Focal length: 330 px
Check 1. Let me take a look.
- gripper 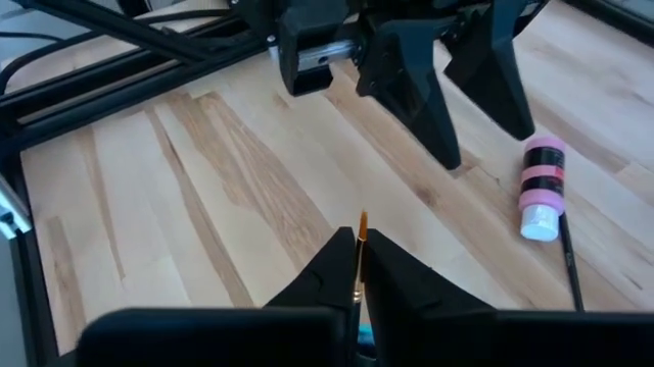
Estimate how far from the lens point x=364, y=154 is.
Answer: ~13.6 inches
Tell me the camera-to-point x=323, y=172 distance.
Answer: ~13.2 inches
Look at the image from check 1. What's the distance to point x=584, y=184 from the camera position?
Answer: ~12.6 inches
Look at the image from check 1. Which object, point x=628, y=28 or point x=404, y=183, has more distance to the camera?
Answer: Point x=628, y=28
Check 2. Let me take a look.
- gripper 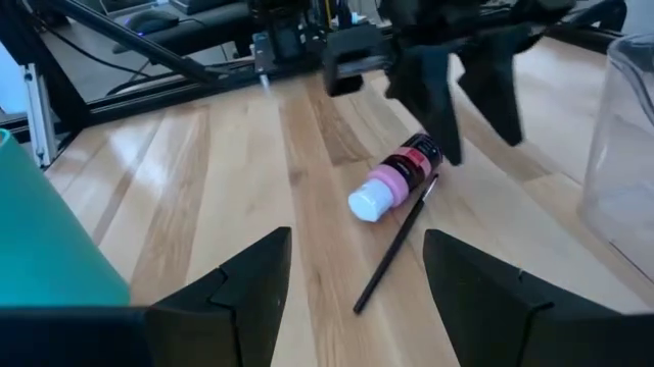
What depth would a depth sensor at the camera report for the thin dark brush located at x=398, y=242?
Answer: ~9.1 inches
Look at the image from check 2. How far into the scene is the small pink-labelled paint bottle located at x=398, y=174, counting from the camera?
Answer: ~9.7 inches
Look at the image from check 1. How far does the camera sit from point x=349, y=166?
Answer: ~13.3 inches
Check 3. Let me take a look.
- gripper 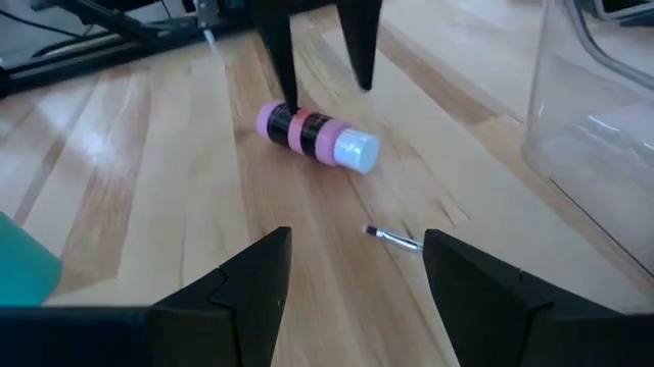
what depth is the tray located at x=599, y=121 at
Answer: ~9.1 inches
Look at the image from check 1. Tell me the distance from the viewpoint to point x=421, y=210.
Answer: ~12.2 inches
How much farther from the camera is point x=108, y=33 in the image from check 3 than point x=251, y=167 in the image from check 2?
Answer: 8.7 inches
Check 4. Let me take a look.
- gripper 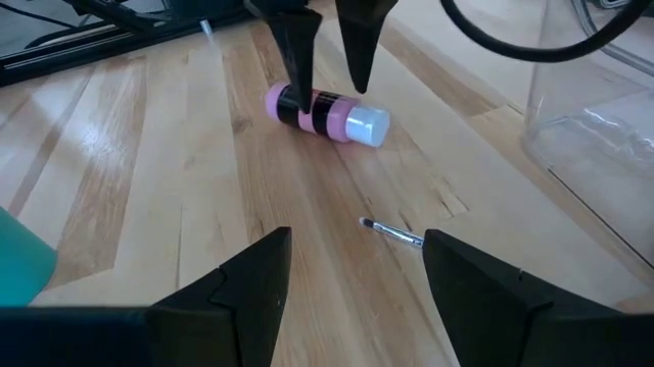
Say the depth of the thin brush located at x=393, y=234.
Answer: ~7.5 inches
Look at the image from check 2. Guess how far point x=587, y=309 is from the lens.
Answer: ~2.3 inches
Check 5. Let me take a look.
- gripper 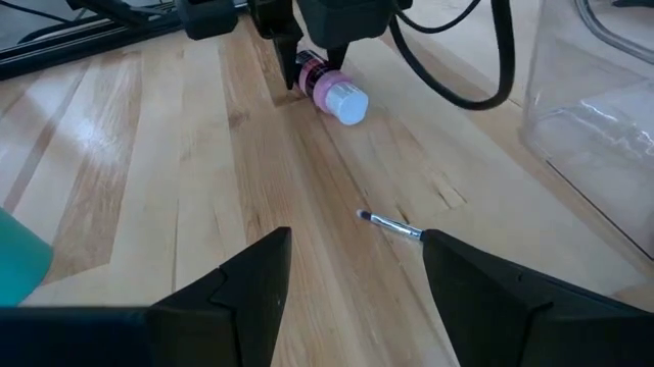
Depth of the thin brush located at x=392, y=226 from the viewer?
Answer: ~7.4 inches
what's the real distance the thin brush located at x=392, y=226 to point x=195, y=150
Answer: ~6.9 inches
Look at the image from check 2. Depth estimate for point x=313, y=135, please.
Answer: ~14.9 inches
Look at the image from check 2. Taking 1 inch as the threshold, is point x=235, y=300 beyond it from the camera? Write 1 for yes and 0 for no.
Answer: 1
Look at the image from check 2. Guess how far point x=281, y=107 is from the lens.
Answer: ~17.8 inches
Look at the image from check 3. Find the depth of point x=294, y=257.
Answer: ~7.7 inches
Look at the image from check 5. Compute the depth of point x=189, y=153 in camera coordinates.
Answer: ~10.7 inches
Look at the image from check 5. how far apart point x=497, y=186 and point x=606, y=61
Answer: ~6.7 inches
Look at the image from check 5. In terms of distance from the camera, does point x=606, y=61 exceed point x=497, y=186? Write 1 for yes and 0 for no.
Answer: 1
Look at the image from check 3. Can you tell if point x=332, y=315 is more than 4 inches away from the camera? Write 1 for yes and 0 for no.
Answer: 1
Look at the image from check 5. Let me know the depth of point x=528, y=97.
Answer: ~9.7 inches
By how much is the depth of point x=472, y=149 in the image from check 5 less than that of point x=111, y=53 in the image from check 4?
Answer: 10.2 inches
